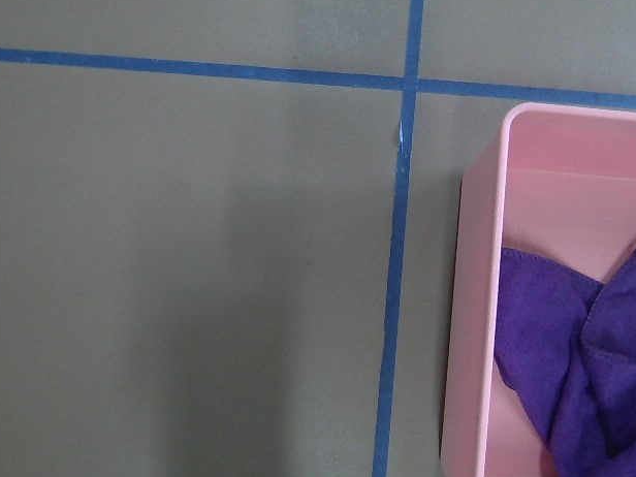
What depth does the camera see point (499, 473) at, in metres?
0.34

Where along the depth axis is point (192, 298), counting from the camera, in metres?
0.35

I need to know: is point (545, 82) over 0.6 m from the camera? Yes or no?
no

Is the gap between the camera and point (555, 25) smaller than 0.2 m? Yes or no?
no

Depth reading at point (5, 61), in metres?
0.36

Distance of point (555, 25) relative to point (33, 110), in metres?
0.40

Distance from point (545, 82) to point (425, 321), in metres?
0.20

